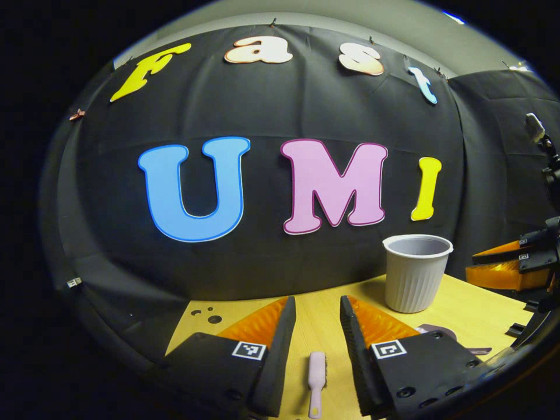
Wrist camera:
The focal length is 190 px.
(1) Where along the depth axis is point <210, 271>, counting from the camera in inches?
Solution: 22 inches
(2) What's the depth of point <350, 178> in this frame in inches?
Solution: 21 inches
(3) Point <417, 305> is how far from point <255, 268> in inches?
Solution: 21 inches
(4) Point <258, 167>: more than 40 inches from the lens or not? (Y/N)
Solution: N
(5) From the camera, how far is point <417, 305> in inches?
Solution: 15 inches
(6) Could you estimate how far point <324, 114> is from the camera in inches?
Solution: 19 inches
